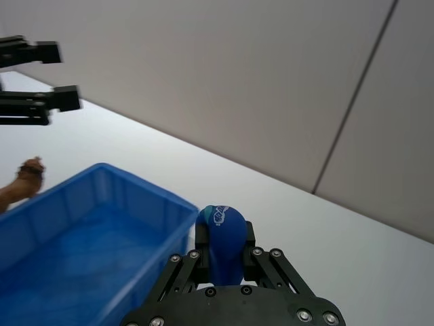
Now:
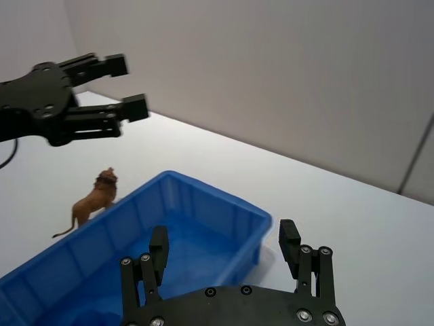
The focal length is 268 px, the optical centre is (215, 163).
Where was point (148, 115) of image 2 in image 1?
[79, 107]
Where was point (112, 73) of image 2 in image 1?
[43, 59]
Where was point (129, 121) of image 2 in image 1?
[60, 110]
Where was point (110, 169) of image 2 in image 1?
[37, 158]
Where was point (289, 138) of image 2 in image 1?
[223, 139]
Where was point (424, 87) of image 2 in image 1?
[333, 104]
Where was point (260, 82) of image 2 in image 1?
[199, 83]
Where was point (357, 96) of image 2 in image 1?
[282, 106]
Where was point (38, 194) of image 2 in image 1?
out of view
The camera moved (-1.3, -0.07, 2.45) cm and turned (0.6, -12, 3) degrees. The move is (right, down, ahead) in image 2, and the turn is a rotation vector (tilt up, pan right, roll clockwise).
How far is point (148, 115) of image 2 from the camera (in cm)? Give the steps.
Match in image 1: (79, 107)
Lens distortion: small
Without the rotation = (79, 107) rotated by (-0.6, 12, -3) degrees = (141, 119)
Disparity in x = 141 - 148 = -7 px, too small to triangulate
Depth ≈ 21.6 cm
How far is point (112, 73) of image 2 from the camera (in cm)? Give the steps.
Match in image 1: (43, 59)
Lens distortion: small
Without the rotation = (43, 59) rotated by (-0.6, 12, -3) degrees = (110, 79)
Disparity in y = 79 - 73 = 6 px, too small to triangulate
Depth ≈ 25.7 cm
